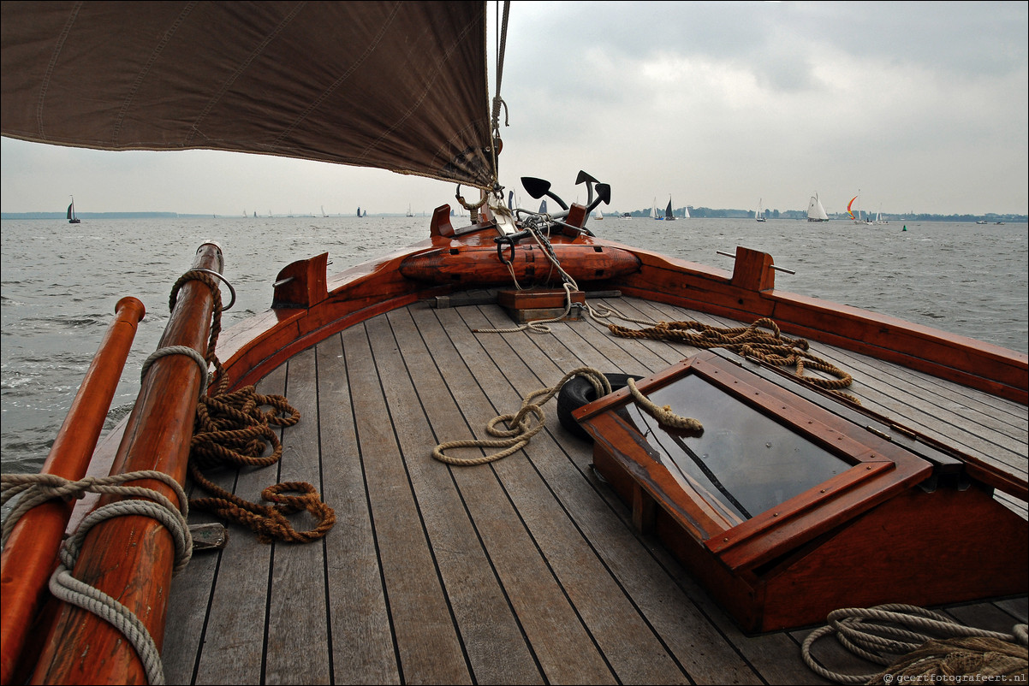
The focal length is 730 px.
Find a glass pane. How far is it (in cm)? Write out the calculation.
Location: (731, 451)
Edges: (626, 405), (817, 483)
Size in the image = sqrt((817 - 626)^2 + (483 - 405)^2) = 206 px
Real size: about 49.1 cm
Depth = focal length * real size / size in the image = 730 * 49.1 / 206 = 174.0 cm
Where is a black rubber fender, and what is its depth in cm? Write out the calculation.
Location: (584, 397)
Edges: (558, 417), (631, 375)
Size in the image = sqrt((631 - 558)^2 + (417 - 375)^2) = 84 px
Real size: about 28.0 cm
Depth = focal length * real size / size in the image = 730 * 28.0 / 84 = 243.3 cm
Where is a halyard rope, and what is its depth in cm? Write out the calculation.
Location: (749, 348)
Edges: (607, 325), (852, 379)
Size in the image = sqrt((852 - 607)^2 + (379 - 325)^2) = 251 px
Real size: about 113.6 cm
Depth = focal length * real size / size in the image = 730 * 113.6 / 251 = 330.4 cm
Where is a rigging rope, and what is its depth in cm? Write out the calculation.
Location: (535, 411)
Edges: (432, 452), (699, 422)
Size in the image = sqrt((699 - 432)^2 + (452 - 422)^2) = 269 px
Real size: about 88.1 cm
Depth = focal length * real size / size in the image = 730 * 88.1 / 269 = 239.1 cm
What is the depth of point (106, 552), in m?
1.40
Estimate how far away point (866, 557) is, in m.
1.50
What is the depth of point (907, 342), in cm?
318.0
